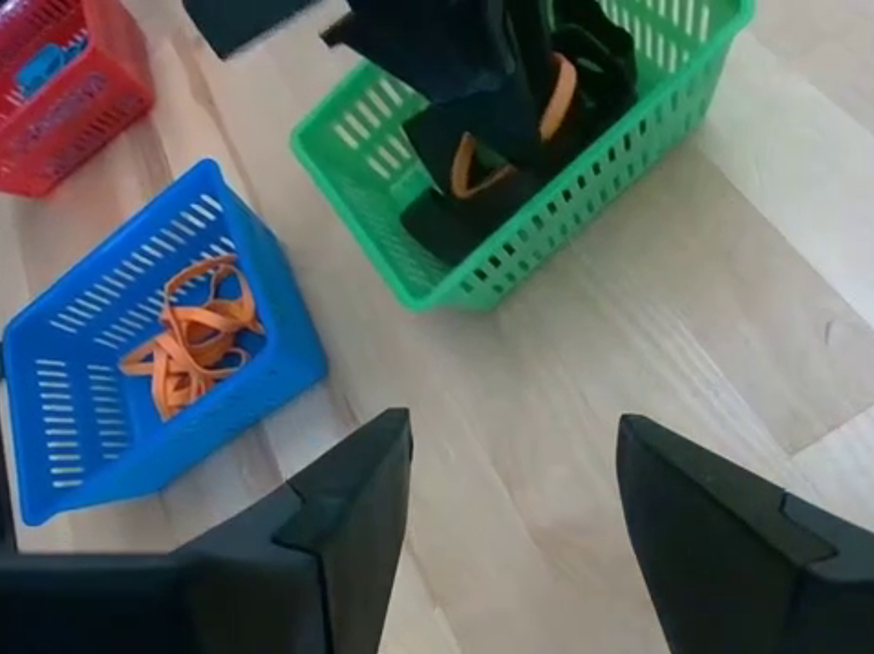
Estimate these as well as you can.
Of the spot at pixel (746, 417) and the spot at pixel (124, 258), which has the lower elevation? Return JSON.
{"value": "spot at pixel (746, 417)"}
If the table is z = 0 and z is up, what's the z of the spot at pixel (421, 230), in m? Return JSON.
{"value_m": 0.021}
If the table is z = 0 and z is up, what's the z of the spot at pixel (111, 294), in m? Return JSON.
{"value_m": 0.036}
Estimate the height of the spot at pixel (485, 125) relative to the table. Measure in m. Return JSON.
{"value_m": 0.069}
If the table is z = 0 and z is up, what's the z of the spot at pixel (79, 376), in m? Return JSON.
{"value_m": 0.027}
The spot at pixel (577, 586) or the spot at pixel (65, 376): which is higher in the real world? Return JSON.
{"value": "spot at pixel (65, 376)"}
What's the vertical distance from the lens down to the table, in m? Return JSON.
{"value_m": 0.230}
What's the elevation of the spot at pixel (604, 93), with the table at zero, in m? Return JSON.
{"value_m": 0.027}
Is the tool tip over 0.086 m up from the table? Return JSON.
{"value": true}
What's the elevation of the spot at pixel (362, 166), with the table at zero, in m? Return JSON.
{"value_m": 0.030}
